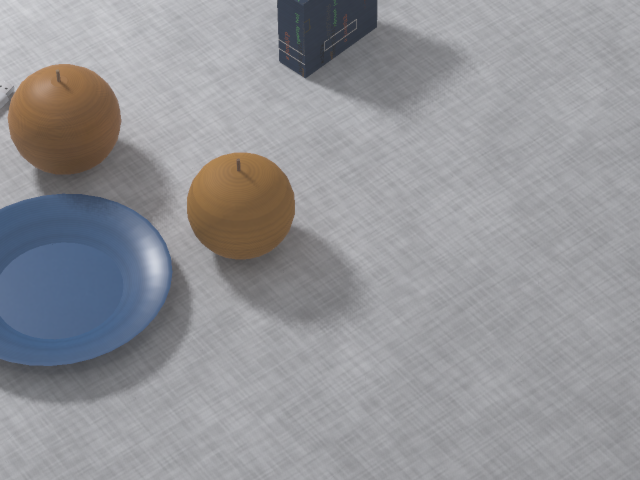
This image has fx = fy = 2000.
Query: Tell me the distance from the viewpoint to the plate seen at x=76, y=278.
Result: approx. 1.39 m
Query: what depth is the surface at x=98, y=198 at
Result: approx. 1.43 m
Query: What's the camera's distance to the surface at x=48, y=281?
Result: approx. 1.39 m
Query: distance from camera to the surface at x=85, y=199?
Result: approx. 1.43 m
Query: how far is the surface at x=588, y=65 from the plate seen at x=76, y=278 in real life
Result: approx. 0.44 m
